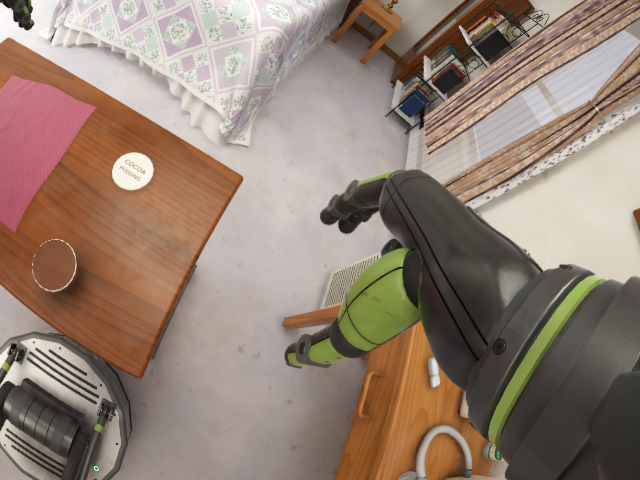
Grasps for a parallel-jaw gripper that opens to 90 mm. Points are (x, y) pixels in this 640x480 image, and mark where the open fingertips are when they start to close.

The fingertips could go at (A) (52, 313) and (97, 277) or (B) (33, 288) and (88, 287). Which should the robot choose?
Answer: B

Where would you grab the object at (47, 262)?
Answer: [[44, 297], [77, 244]]

